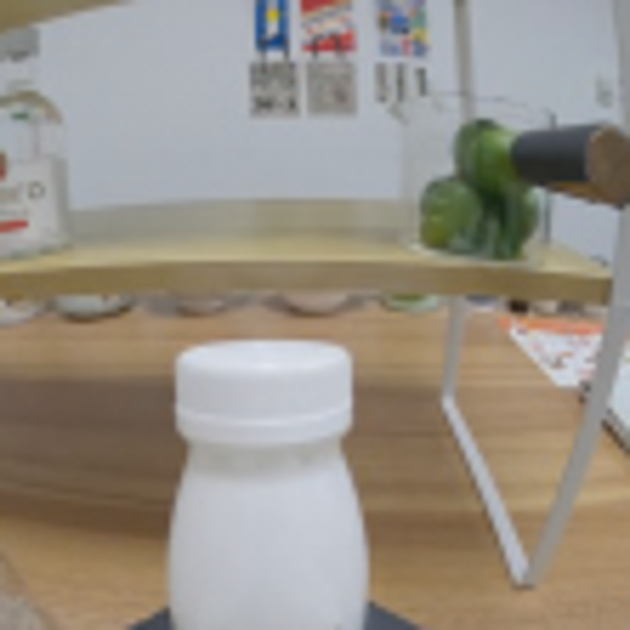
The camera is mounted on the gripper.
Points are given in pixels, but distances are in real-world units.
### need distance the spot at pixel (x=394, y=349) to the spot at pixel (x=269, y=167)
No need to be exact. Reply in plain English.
Straight-line distance, the spot at pixel (x=394, y=349) to the spot at pixel (x=269, y=167): 5 feet.

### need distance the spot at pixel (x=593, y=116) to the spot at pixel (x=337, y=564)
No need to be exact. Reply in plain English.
Straight-line distance, the spot at pixel (x=593, y=116) to the spot at pixel (x=337, y=564): 8 feet.

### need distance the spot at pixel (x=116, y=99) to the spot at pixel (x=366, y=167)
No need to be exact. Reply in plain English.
Straight-line distance, the spot at pixel (x=116, y=99) to the spot at pixel (x=366, y=167): 3 feet.

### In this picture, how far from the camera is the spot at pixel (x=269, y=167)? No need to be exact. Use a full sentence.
The camera is separated from the spot at pixel (x=269, y=167) by 6 feet.

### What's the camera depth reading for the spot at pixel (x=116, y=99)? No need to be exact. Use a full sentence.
The photo places the spot at pixel (x=116, y=99) at a depth of 6 feet.

